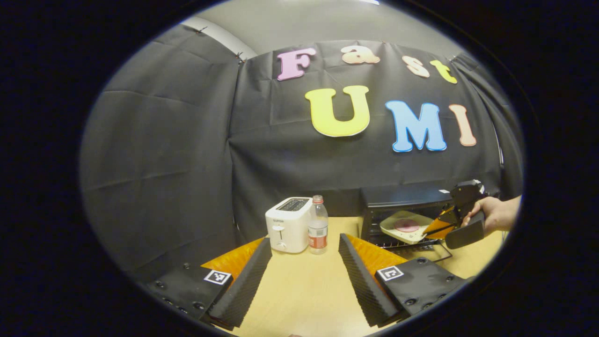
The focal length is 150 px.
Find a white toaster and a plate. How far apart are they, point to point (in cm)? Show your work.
White toaster: at (288, 224), depth ≈ 42.7 cm
Plate: at (405, 226), depth ≈ 37.9 cm
Offset across the image ≈ 38.9 cm
Depth offset = 42.7 - 37.9 = 4.8 cm
Straight-line distance = sqrt(offset across the image^2 + depth offset^2) = sqrt(38.9^2 + 4.8^2) = 39.2 cm
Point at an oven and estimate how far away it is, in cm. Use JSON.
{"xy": [398, 198], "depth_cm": 39.0}
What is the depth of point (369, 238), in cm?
39.2
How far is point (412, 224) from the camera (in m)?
0.374
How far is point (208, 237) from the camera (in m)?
0.604
